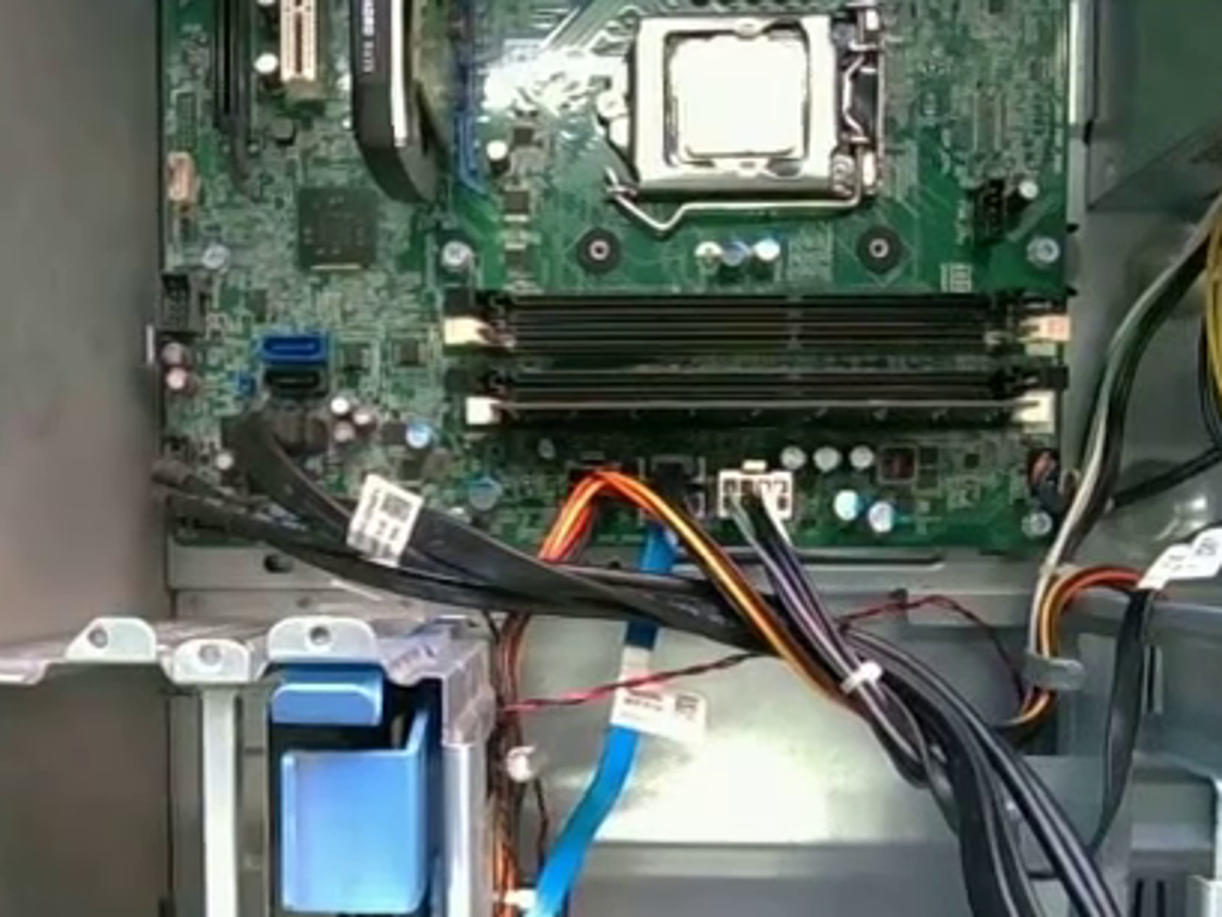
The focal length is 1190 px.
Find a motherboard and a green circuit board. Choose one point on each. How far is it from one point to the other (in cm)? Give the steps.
Motherboard: at (667, 183), depth ≈ 31.2 cm
Green circuit board: at (288, 243), depth ≈ 32.2 cm
Difference across the image ≈ 10.3 cm
Depth difference = 32.2 - 31.2 = 1.0 cm
Distance = √(difference across the image² + depth difference²) = √(10.3² + 1.0²) = 10.3 cm
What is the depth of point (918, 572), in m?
0.327
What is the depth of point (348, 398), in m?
0.318
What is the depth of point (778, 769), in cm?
34.3
